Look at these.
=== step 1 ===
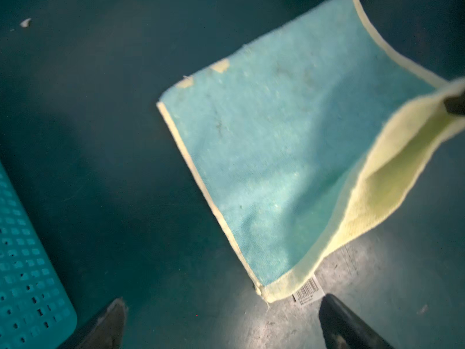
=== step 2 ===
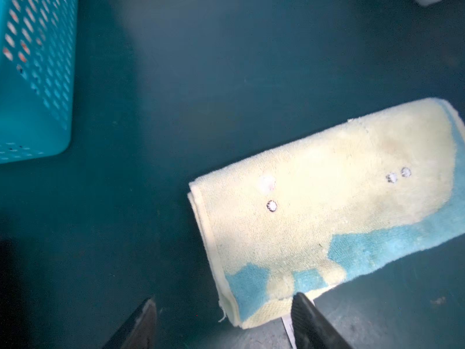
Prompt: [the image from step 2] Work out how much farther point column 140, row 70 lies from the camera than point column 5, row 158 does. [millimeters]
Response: about 61 mm

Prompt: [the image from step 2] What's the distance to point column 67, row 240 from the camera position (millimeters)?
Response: about 161 mm

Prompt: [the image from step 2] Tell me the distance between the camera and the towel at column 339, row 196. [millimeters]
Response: about 175 mm

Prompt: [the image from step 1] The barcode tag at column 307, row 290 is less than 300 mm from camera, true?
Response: yes

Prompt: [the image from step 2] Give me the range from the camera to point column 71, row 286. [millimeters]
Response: about 149 mm

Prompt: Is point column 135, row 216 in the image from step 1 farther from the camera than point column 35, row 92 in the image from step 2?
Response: yes

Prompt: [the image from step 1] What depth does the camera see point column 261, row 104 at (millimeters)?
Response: about 228 mm

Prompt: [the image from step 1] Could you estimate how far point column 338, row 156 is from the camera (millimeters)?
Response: about 225 mm

